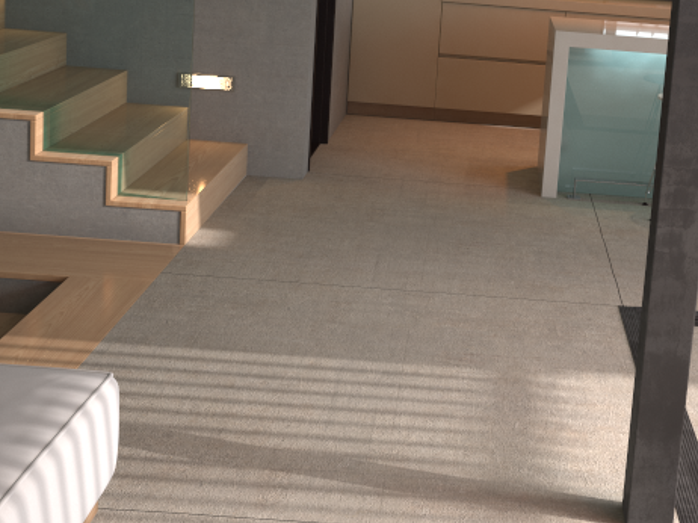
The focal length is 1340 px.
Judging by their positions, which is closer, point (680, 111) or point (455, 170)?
point (680, 111)

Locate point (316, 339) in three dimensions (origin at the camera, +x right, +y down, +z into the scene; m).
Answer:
(-0.11, 0.27, 4.82)

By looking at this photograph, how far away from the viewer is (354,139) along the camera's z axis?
27.4ft

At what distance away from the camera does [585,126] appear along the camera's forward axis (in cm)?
715

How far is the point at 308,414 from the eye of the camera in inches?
164

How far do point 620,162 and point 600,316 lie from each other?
2.18m

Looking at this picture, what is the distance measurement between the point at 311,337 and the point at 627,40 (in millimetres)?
2914

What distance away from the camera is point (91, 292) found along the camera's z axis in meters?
5.22

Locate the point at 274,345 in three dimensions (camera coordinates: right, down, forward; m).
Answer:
(-0.25, 0.28, 4.75)

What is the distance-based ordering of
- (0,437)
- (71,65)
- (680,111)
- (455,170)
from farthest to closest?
(455,170) → (71,65) → (680,111) → (0,437)

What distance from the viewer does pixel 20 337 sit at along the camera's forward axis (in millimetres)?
4724

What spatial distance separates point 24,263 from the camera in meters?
5.54

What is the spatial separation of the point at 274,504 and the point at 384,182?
382 centimetres

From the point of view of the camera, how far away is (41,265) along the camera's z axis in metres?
5.53

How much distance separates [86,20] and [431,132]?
11.1ft

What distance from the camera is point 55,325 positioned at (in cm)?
486

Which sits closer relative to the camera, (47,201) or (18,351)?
(18,351)

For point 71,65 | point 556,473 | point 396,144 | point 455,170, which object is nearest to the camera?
point 556,473

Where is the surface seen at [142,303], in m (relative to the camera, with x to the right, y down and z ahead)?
(-0.76, 0.15, 5.13)

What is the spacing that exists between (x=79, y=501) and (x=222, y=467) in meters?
0.68

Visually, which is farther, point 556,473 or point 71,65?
point 71,65

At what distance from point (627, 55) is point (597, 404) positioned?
3.18 m

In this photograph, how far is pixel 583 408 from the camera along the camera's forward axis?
14.1ft
